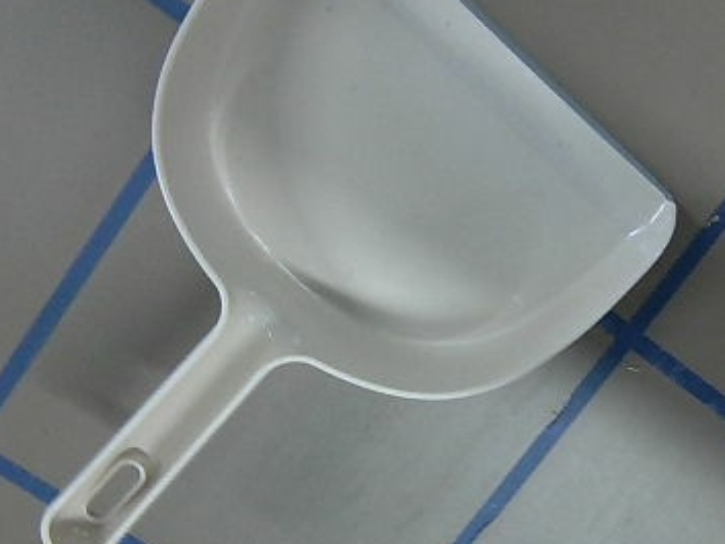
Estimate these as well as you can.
In this image, the depth of pixel (113, 298) is roughly 0.48 m.
Pixel (641, 128) appears at a camera distance of 0.46 m.
distance from pixel (469, 352) to pixel (113, 298) is roughly 0.17 m
The real-world distance between pixel (639, 235) and pixel (557, 489) is approximately 0.14 m.
The estimated depth of pixel (469, 352) from the camera is 0.48 m.
Pixel (456, 294) appears at a camera distance of 0.47 m.
